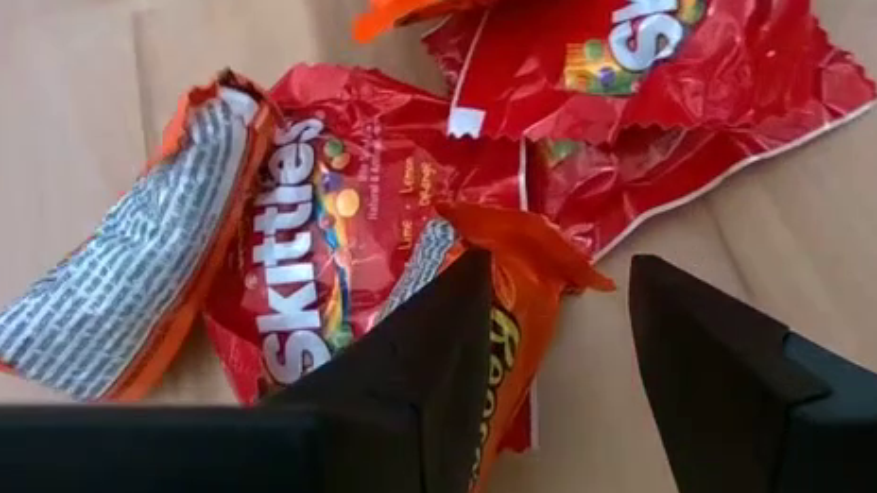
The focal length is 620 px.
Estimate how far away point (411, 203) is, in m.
0.123
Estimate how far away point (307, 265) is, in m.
0.123
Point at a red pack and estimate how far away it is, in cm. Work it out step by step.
Pixel: (382, 118)
Edge pixels: (210, 295), (446, 106)
Size in the image = √((446 - 210)² + (295 - 106)²) = 302 px
Real size ≈ 6.2 cm
Depth = focal length × real size / size in the image = 620 × 6.2 / 302 = 12.7 cm
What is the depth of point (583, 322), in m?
0.115
